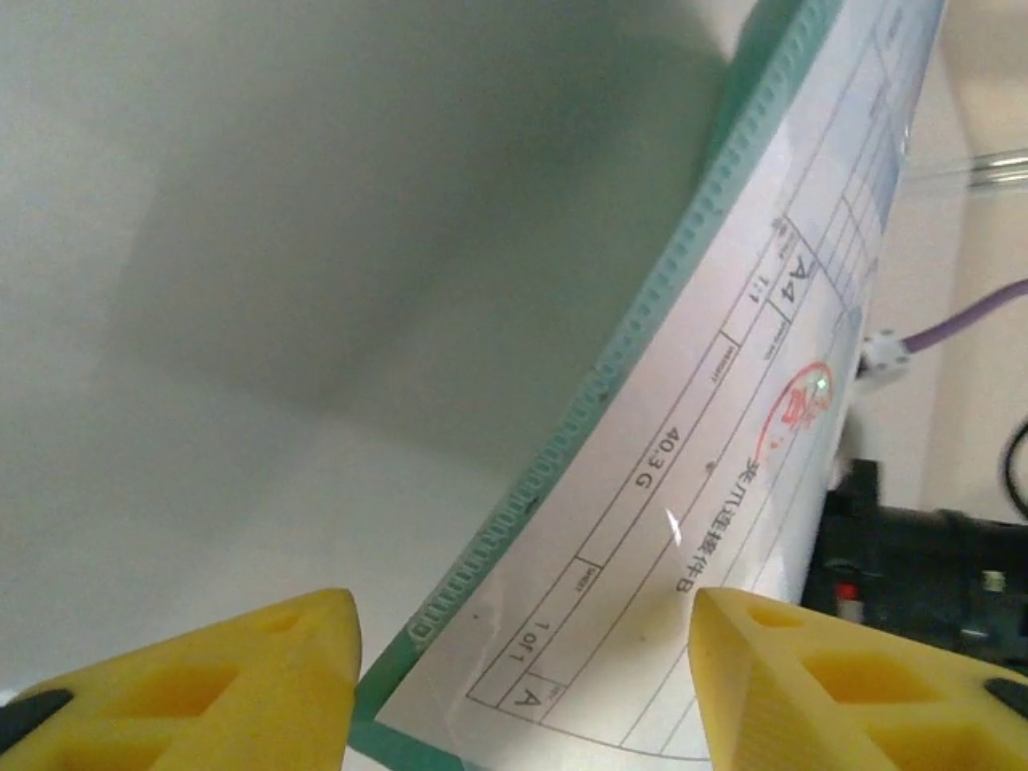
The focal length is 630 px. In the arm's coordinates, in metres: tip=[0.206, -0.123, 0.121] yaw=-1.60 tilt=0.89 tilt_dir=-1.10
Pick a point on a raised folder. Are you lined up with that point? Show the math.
Raised folder: pixel (599, 402)
Where the gripper would land if it went straight down: (525, 619)
Gap right in the image: about 0.008 m
Gap up in the image: about 0.032 m
Image right, in the arm's axes = (cos(yaw), sin(yaw)) = (cos(-1.60), sin(-1.60)) = (-0.029, -1.000)
Image up, in the arm's axes = (-sin(yaw), cos(yaw)) = (1.000, -0.029)
Move = gap right * image right + gap up * image up = 0.008 * (-0.029, -1.000) + 0.032 * (1.000, -0.029) = (0.032, -0.009) m
New position = tip + move = (0.206, -0.123) + (0.032, -0.009) = (0.238, -0.132) m
Length of the move = sqrt(0.032^2 + (-0.009)^2) = 0.033 m
Lined up (within 0.02 m)? 0.033 >= 0.02, so no
